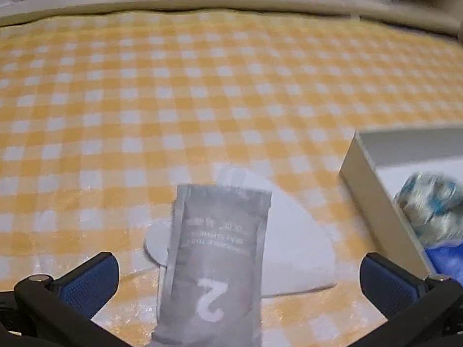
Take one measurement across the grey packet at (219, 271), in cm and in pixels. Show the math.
Physical size ≈ 7.0 cm
Edges: (165, 268), (262, 274)
Size in pixels = √((262 − 165)² + (274 − 268)²) = 97 px
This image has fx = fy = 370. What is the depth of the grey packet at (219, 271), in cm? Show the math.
Distance from the camera = focal length × physical size ÷ size in pixels = 370 × 7.0 ÷ 97 = 26.7 cm
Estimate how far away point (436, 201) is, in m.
0.281
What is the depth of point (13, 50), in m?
0.413
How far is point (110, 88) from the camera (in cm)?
38.3
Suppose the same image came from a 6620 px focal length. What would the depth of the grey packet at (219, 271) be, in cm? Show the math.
Distance from the camera = focal length × physical size ÷ size in pixels = 6620 × 7.0 ÷ 97 = 477.7 cm
